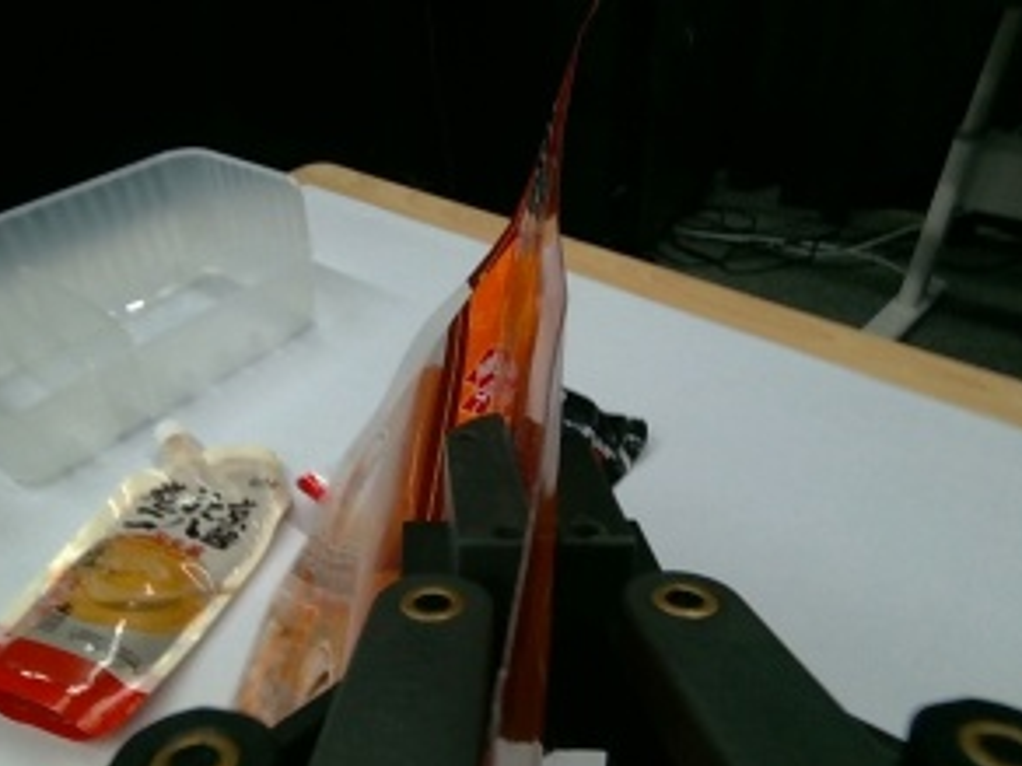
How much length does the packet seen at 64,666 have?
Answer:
It's 6.2 inches long.
